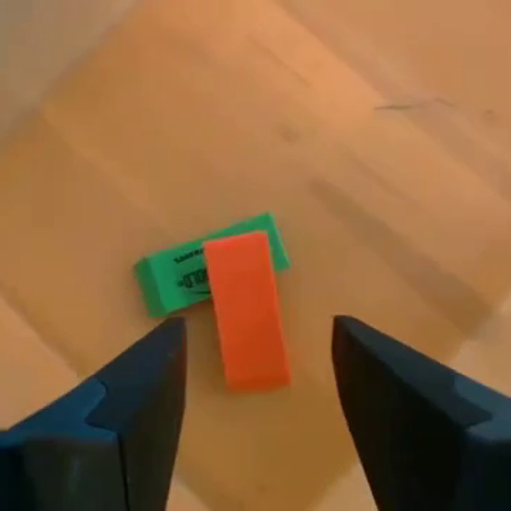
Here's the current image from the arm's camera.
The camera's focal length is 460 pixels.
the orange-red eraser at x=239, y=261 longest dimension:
0.048m
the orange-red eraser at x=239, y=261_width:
0.019m
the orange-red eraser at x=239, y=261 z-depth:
0.143m
